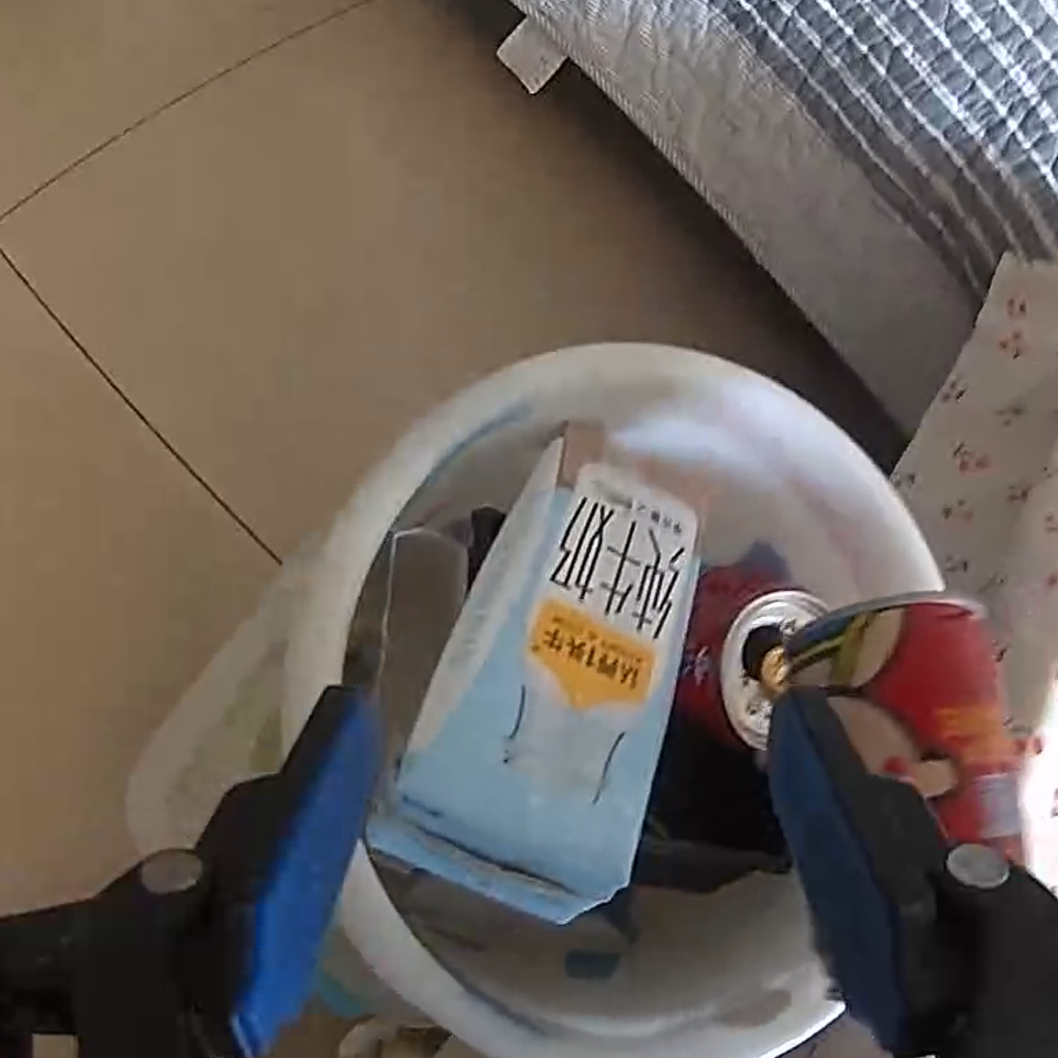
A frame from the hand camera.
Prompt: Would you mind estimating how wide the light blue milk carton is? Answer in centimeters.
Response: around 5.0 centimeters

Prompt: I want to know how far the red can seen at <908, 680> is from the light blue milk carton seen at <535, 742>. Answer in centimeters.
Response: around 7.9 centimeters

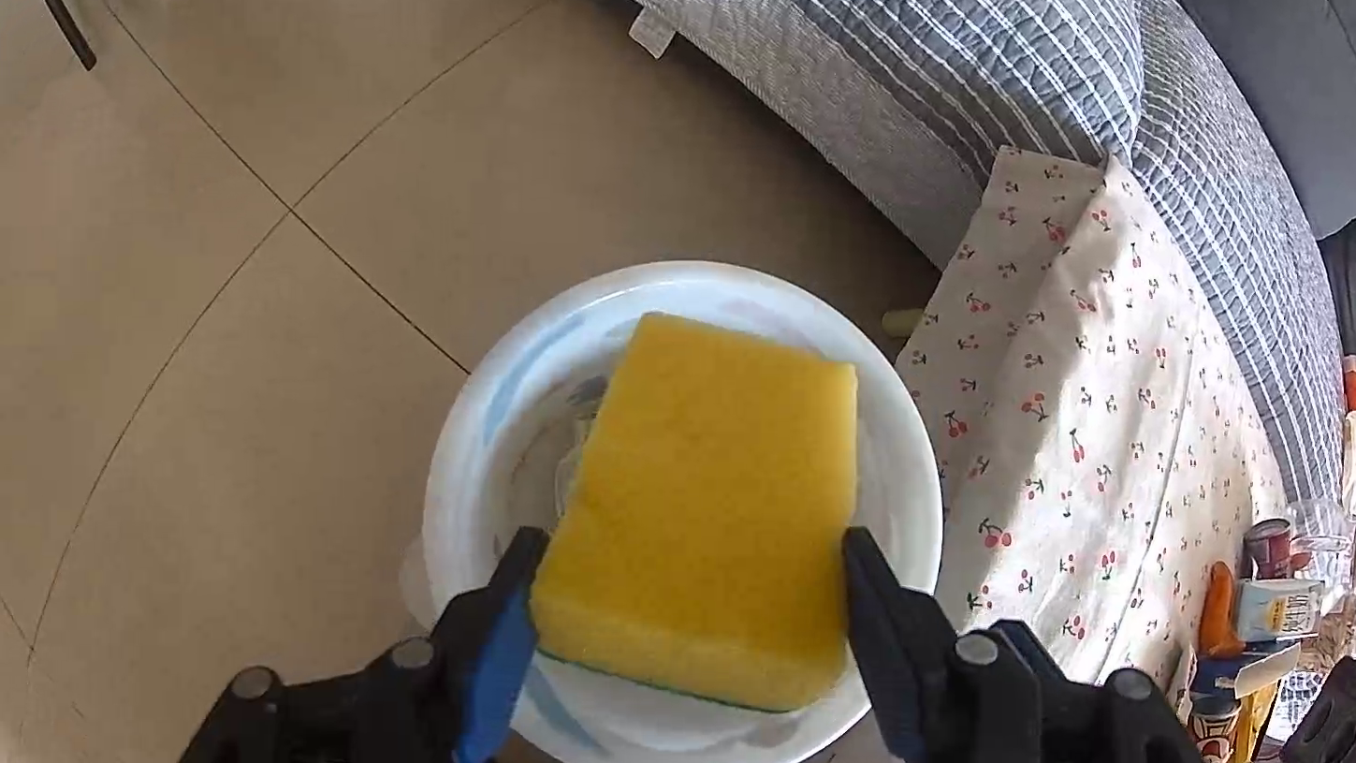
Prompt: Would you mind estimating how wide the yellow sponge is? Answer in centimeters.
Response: around 5.4 centimeters

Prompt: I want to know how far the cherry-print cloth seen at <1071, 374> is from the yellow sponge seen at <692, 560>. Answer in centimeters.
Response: around 24.1 centimeters

